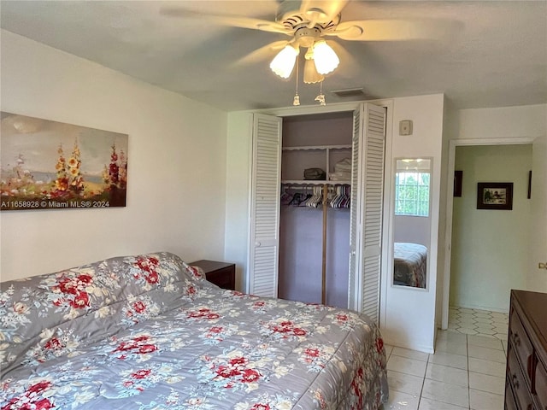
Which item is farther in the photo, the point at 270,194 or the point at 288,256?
the point at 288,256

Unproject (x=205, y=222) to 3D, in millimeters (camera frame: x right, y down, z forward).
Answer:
(-723, 186, 3809)

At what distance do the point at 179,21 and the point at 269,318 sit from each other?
1.75 meters

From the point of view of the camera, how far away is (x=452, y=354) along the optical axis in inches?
126

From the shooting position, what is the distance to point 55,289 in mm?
1928

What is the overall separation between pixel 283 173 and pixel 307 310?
242cm

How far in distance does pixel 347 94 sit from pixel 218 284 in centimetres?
211

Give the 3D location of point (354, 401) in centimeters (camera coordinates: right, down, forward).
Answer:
(39, 96, 174)

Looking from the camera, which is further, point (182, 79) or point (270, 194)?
point (270, 194)

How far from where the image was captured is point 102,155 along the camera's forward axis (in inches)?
103

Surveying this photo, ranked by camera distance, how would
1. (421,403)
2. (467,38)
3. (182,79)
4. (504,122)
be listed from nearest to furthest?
(467,38) < (421,403) < (182,79) < (504,122)

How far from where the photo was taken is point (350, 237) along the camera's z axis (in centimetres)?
334

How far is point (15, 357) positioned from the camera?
5.27 ft

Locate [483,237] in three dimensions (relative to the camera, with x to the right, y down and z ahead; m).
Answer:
(2.63, 0.40, 4.48)

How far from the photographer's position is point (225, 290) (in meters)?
2.78

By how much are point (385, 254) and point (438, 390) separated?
1.21 meters

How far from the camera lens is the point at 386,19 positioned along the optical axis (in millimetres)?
1780

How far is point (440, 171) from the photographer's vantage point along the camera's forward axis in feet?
10.4

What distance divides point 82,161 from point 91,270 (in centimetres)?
78

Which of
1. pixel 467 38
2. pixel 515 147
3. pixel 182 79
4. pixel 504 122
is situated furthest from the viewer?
pixel 515 147

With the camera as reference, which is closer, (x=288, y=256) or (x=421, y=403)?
(x=421, y=403)

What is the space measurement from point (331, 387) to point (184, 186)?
96.4 inches

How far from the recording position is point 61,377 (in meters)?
1.47
